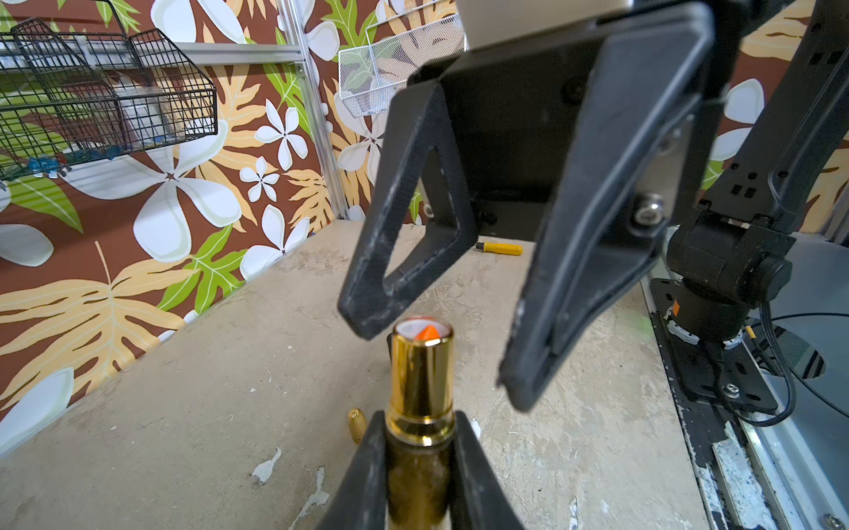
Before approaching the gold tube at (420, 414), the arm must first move 0.0 centimetres left and 2.3 centimetres up.
